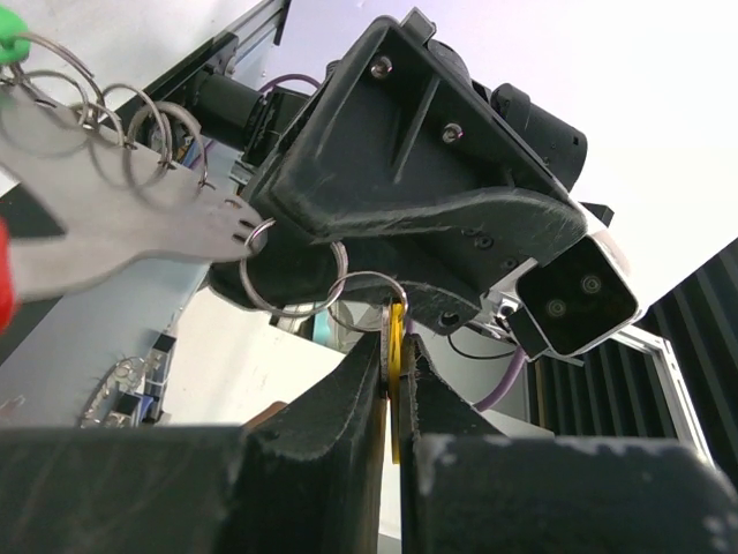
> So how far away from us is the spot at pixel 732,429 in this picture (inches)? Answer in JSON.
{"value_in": 85.8}
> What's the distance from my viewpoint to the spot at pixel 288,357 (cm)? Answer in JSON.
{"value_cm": 288.2}
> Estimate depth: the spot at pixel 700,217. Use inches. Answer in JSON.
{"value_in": 35.4}
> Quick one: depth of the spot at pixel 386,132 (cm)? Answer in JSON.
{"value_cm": 14.0}
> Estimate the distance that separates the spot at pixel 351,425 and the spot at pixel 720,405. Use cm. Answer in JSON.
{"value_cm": 284.0}
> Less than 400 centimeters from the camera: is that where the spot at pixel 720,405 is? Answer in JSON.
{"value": true}
